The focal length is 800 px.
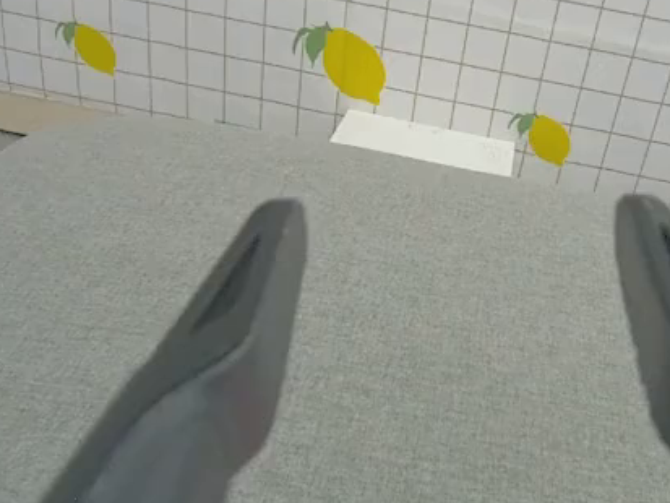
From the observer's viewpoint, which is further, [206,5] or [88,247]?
[206,5]

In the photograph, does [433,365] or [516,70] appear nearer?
[433,365]

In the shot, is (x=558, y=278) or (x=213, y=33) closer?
(x=558, y=278)

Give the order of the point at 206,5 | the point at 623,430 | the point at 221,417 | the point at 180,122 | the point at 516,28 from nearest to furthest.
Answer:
the point at 221,417
the point at 623,430
the point at 180,122
the point at 516,28
the point at 206,5

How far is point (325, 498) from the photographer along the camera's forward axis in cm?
26.5

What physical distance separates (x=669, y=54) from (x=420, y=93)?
0.294 metres

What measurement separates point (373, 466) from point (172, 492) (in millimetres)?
209

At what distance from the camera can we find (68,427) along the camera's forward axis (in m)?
0.290

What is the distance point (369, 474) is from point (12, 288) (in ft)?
0.585

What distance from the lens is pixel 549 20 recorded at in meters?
0.855

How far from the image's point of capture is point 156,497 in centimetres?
7.3

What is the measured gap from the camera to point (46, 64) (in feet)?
3.436

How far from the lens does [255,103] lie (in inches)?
39.70

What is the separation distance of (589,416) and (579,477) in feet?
0.095

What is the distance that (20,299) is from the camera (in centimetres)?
34.6

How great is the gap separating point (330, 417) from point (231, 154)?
212 millimetres

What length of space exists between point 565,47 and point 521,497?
2.325 feet

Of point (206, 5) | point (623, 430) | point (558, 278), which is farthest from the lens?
point (206, 5)

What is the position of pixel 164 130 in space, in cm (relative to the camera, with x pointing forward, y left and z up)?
(48.6, 10.3, 7.5)

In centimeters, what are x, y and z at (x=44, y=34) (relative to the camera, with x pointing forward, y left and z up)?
(102.5, 36.9, 27.9)

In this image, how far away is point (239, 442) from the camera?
0.087 metres

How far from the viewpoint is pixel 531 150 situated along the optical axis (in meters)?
0.951

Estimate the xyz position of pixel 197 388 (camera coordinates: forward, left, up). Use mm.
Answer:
(82, 13, -13)
